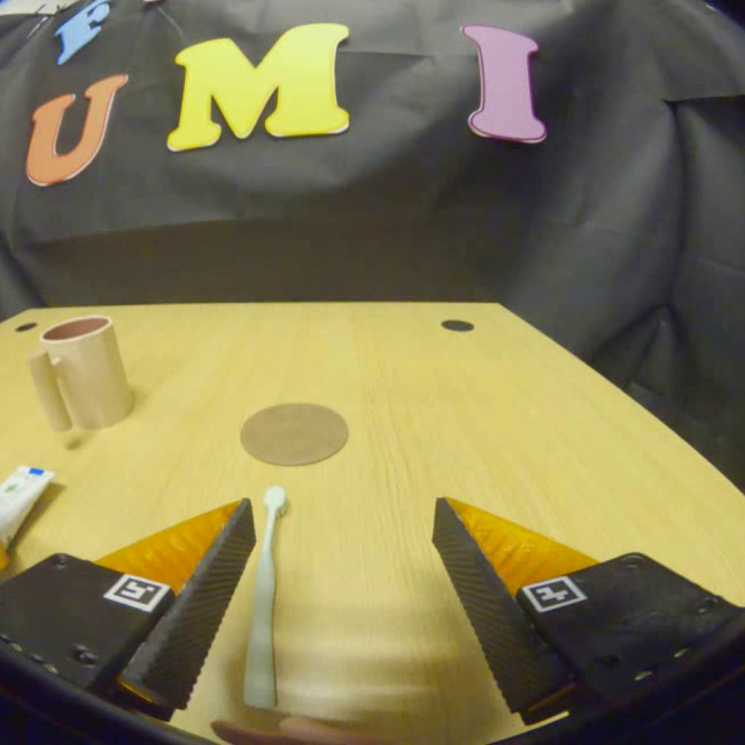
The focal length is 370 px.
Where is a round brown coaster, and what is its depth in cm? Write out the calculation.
Position in the image: (294, 434)
Endpoints: (240, 435), (348, 435)
Size in the image = 348 − 240 = 108 px
Real size ≈ 9.0 cm
Depth = focal length × real size ÷ size in the image = 370 × 9.0 ÷ 108 = 30.8 cm
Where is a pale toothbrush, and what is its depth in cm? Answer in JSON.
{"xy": [264, 597], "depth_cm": 14.0}
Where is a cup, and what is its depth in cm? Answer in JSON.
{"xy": [85, 372], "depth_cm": 25.6}
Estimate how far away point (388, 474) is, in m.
0.24
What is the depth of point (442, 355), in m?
0.45
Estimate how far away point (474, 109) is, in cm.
51.0
